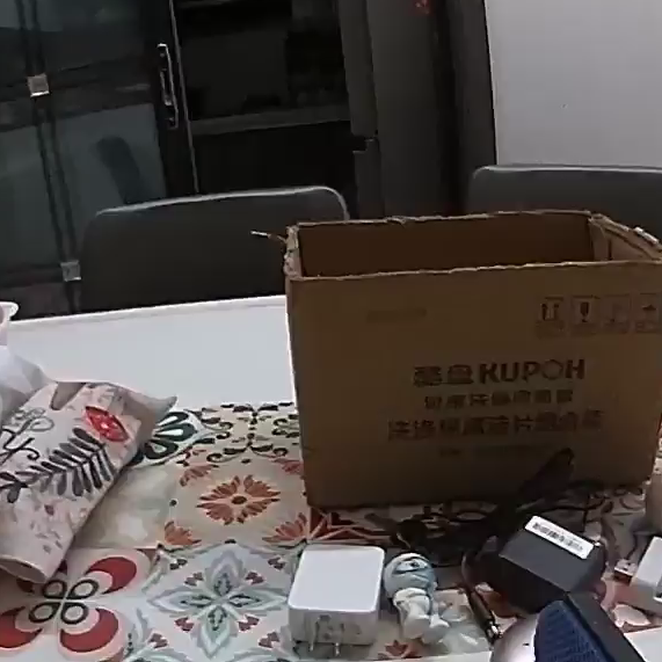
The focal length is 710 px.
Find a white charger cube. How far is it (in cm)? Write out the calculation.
Pixel: (336, 595)
Edges: (288, 595), (380, 604)
Span in pixels = √((380 - 288)² + (604 - 595)²) = 92 px
True span ≈ 4.6 cm
Depth = focal length · true span / span in pixels = 710 · 4.6 / 92 = 35.5 cm
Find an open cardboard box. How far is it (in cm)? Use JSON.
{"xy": [481, 363], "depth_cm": 38.0}
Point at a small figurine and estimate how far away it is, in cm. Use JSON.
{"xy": [417, 595], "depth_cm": 33.4}
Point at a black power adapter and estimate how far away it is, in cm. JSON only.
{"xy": [551, 560], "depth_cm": 32.6}
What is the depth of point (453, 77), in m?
1.516
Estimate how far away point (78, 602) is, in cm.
38.9
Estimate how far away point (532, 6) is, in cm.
134.2
